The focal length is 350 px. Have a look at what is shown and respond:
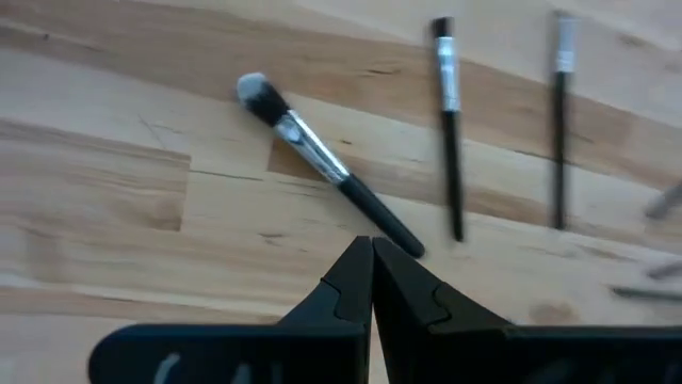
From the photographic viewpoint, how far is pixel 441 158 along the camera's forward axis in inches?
8.30

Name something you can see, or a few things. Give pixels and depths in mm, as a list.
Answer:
- grey-headed brush (319,160): 195 mm

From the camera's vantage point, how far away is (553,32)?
20.3 centimetres

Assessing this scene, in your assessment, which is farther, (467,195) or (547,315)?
(547,315)

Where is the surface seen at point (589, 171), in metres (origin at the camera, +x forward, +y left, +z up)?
(0.234, -0.168, 0.017)

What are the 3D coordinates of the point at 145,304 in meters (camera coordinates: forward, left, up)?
(0.200, 0.116, -0.064)

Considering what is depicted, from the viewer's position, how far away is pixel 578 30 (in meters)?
0.206

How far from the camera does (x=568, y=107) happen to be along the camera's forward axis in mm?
218

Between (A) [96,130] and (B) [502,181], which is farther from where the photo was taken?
(B) [502,181]

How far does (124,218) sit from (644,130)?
33.2cm

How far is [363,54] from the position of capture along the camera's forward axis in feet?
0.613

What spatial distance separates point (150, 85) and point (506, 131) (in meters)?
0.204

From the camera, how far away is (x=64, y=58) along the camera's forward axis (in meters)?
0.162

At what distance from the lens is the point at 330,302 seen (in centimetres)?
6.4

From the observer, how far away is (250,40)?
17.4 cm

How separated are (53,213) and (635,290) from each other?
0.399 metres

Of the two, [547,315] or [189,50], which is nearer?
[189,50]

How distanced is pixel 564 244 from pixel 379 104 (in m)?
0.170
